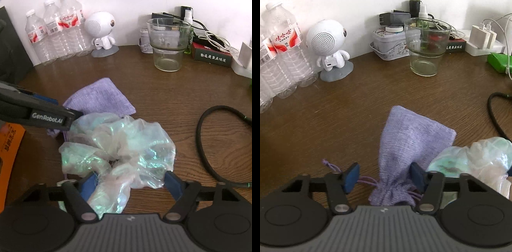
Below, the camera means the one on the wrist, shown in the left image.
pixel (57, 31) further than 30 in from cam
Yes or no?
No.
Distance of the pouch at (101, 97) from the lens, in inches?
~8.2 in.
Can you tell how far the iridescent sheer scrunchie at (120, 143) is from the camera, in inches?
~5.5 in.
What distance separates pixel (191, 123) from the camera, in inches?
~7.8 in.
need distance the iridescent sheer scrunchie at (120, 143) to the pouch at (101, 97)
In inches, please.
~3.8 in.
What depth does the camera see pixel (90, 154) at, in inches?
~5.5 in.
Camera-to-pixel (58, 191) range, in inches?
~3.0 in.
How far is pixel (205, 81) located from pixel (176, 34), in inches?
~4.4 in.
